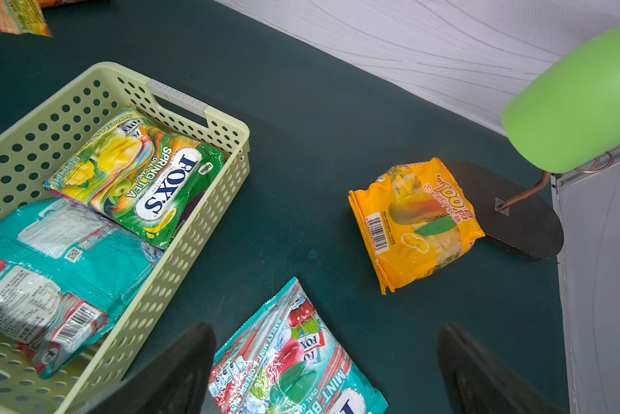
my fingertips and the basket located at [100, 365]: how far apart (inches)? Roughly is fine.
About 9 inches from the basket located at [100, 365].
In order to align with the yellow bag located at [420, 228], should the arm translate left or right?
For the yellow bag located at [420, 228], it's right.
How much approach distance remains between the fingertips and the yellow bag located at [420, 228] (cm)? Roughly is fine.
21 centimetres ahead.
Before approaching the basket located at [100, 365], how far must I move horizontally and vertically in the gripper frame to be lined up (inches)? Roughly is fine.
The alignment correction needed for the basket located at [100, 365] in the gripper's frame is 7 inches to the left and 4 inches down.
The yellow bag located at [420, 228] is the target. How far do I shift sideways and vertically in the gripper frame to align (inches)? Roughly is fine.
You'd move 5 inches to the right and 3 inches down.
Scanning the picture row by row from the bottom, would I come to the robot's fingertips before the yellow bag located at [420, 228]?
Yes.
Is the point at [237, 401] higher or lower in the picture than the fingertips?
The point at [237, 401] is lower in the picture.
